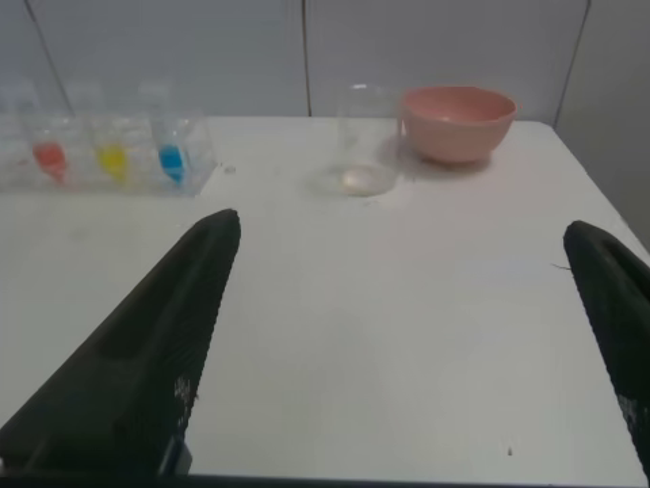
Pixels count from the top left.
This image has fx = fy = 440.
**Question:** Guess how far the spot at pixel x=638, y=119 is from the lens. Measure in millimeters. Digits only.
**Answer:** 656

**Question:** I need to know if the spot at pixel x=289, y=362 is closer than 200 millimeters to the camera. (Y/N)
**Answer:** N

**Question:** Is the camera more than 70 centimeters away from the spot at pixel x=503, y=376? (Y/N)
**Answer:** N

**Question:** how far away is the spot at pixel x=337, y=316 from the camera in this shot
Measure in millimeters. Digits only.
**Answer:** 364

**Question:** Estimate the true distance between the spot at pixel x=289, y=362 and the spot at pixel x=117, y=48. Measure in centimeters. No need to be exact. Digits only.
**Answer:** 61

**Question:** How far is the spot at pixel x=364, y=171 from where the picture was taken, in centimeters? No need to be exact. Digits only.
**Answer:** 56

